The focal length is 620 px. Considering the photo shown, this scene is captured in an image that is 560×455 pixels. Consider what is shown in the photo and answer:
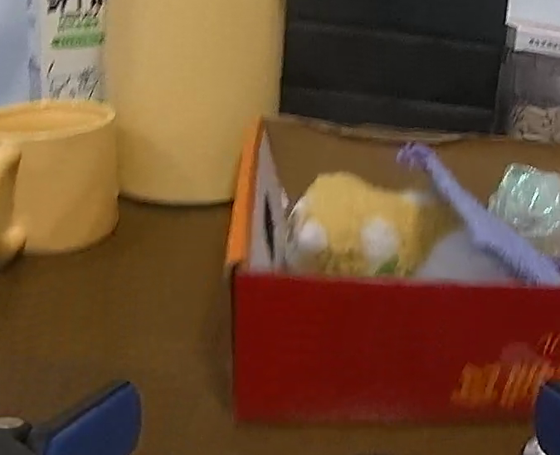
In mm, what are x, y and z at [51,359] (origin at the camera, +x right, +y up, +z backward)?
(-109, -61, -274)

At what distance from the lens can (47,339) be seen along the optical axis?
0.29 metres

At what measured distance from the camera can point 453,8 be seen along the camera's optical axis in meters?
0.53

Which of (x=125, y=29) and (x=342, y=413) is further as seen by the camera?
(x=125, y=29)

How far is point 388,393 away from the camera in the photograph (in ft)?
0.76

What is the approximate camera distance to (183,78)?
417mm

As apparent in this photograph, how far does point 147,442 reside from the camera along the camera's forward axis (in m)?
0.23

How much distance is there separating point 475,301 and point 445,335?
0.02m

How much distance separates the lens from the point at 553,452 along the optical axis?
0.12m

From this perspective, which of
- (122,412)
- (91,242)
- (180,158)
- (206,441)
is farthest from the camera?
(180,158)

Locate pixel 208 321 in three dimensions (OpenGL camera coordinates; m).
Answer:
(-0.037, -0.048, -0.312)

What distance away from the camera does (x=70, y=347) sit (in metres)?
0.28

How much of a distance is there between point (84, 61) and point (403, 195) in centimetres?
33.5

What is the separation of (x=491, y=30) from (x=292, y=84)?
0.19 metres

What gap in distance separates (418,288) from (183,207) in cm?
26.9

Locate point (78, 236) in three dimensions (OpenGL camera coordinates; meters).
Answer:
(-0.127, -0.005, -0.375)

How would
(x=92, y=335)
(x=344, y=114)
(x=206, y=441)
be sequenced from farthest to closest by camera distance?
(x=344, y=114)
(x=92, y=335)
(x=206, y=441)

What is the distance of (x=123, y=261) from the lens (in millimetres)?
368

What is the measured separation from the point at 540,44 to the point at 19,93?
58.6cm

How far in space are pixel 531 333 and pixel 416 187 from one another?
0.23 meters

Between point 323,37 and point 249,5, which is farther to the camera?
point 323,37

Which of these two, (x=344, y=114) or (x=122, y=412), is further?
(x=344, y=114)

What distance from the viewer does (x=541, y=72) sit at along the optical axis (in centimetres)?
52.4
